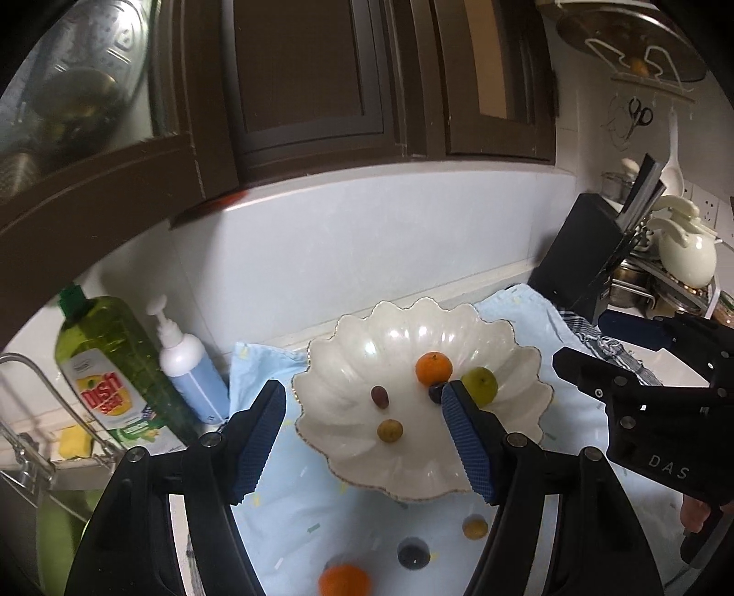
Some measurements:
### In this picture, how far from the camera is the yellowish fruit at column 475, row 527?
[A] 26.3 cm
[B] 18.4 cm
[B]

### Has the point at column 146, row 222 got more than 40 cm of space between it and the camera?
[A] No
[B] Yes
[A]

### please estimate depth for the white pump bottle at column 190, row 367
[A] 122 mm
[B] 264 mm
[B]

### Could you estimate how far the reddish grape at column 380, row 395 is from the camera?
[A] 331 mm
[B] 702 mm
[A]

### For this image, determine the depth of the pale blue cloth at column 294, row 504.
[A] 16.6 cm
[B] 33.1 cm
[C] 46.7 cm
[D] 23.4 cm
[D]

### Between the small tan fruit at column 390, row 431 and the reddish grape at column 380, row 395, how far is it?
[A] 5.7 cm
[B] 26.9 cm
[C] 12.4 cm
[A]

